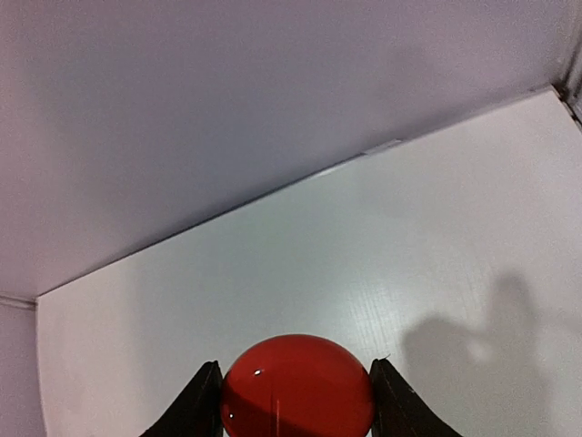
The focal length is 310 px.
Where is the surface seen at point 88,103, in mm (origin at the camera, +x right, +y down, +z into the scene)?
(-164, -92, 201)

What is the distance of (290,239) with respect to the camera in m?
0.356

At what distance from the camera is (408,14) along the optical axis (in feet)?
0.615

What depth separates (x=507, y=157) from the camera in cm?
27.2

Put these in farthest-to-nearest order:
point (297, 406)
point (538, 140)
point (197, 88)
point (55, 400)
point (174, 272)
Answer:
point (55, 400) > point (174, 272) > point (538, 140) > point (197, 88) > point (297, 406)

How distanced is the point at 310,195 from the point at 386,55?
0.603 ft

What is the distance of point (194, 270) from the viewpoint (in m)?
0.405

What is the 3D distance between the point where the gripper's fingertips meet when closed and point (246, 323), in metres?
0.268

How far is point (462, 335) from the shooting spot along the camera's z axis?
0.803ft

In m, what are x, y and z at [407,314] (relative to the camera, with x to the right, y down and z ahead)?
(0.111, 0.093, 0.274)

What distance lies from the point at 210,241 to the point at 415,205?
26.2cm

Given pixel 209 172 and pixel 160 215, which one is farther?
pixel 160 215

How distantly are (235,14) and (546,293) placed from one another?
34.7 centimetres

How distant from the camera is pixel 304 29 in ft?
0.633

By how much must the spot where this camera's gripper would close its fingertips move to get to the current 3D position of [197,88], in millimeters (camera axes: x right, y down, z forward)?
(-76, -154, 130)

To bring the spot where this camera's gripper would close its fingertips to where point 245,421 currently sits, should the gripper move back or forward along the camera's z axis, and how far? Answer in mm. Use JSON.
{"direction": "back", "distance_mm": 17}

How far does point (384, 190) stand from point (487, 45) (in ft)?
0.616

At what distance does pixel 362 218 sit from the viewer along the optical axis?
326mm

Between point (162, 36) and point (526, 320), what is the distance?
1.240ft

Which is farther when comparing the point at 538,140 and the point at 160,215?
the point at 160,215

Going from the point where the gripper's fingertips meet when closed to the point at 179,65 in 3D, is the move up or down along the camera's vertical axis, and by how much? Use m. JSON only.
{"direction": "up", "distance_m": 0.164}

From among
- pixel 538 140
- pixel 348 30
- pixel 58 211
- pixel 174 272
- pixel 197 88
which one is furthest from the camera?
pixel 174 272

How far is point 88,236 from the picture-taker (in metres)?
0.391

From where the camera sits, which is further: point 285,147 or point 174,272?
point 174,272

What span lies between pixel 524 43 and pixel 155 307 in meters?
0.567

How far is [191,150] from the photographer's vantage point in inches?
11.32

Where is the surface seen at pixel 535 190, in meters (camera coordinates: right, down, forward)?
(0.248, -0.027, 0.249)
